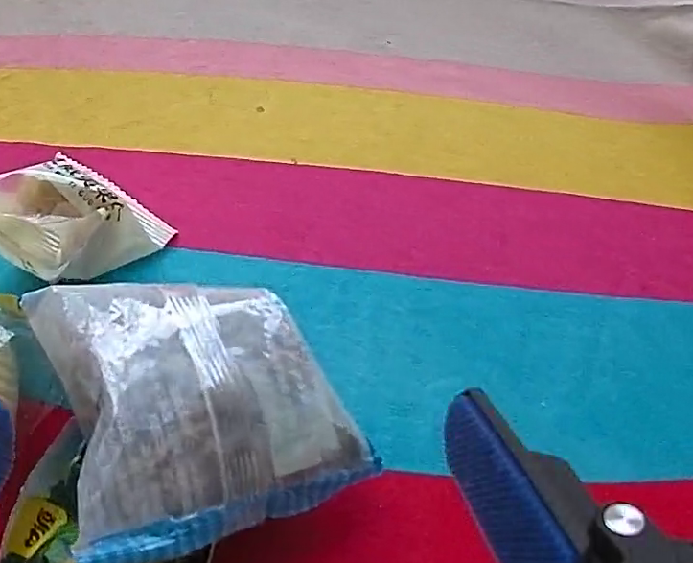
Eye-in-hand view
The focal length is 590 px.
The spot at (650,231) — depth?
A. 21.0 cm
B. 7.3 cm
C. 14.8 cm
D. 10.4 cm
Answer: A
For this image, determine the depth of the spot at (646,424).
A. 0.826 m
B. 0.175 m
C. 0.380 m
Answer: B
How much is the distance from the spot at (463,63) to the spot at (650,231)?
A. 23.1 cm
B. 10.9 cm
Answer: B
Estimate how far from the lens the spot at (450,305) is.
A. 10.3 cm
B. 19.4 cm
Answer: B
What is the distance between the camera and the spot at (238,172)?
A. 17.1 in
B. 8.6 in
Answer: B
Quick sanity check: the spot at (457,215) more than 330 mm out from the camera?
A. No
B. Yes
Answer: A
